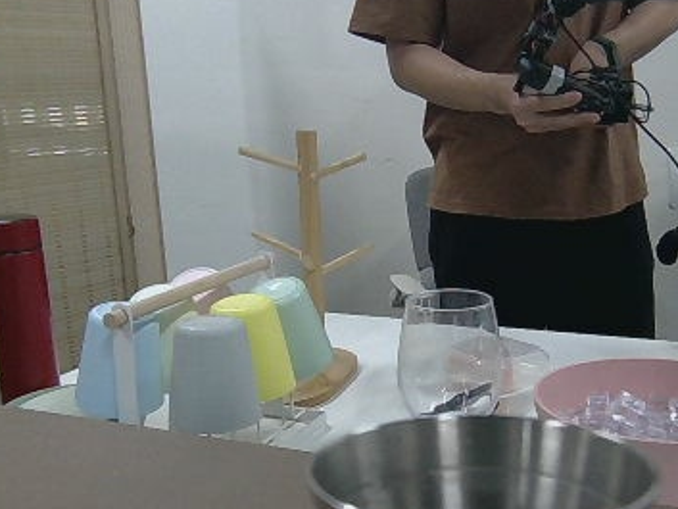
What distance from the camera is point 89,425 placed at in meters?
0.668

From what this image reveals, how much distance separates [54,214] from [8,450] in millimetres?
1292

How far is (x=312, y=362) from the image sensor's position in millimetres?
840

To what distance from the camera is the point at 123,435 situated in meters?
0.648

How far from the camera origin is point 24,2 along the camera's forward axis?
1778mm

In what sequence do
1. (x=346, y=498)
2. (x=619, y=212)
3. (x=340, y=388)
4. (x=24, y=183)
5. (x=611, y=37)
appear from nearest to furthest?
(x=346, y=498)
(x=340, y=388)
(x=611, y=37)
(x=619, y=212)
(x=24, y=183)

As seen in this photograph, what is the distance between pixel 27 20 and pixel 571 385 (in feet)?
4.647

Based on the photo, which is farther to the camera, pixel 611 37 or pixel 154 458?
pixel 611 37

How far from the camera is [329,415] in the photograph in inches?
37.16

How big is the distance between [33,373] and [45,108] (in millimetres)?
1059

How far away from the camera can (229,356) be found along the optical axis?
709mm

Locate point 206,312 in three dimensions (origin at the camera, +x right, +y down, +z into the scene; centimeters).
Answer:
(-12.1, 5.3, 83.1)

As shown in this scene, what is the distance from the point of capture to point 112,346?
2.390 ft

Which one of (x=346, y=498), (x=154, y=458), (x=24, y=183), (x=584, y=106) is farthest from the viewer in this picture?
(x=24, y=183)

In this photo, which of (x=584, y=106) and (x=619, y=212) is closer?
(x=584, y=106)

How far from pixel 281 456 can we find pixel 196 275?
29.6 centimetres

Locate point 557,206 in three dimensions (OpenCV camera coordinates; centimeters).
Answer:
(35.5, -7.8, 143.8)

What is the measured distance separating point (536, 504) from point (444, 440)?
19 mm

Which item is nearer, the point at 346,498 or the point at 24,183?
the point at 346,498

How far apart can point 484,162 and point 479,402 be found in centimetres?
90.9

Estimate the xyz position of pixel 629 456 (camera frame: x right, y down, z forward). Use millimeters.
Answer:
(48, 34, 144)

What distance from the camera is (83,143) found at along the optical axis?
1.923 metres

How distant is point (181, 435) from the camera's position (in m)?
0.642
